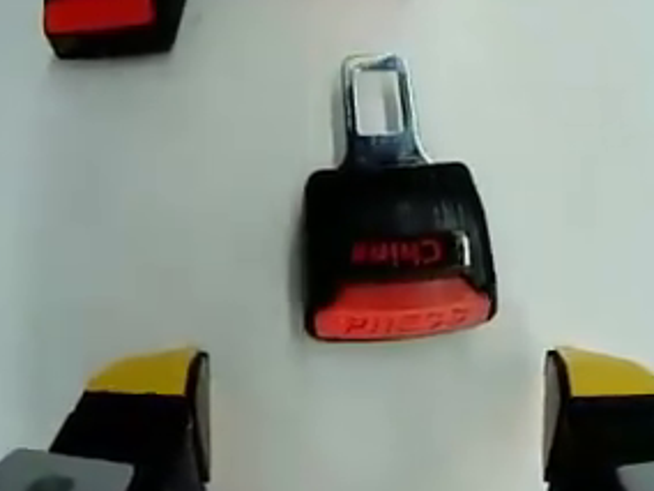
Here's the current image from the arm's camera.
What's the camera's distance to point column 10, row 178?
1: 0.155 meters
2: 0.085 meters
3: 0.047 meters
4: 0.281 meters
1
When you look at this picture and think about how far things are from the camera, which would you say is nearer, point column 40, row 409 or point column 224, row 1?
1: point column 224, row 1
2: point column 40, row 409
2
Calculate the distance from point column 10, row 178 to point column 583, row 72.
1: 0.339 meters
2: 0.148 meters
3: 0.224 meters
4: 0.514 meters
3
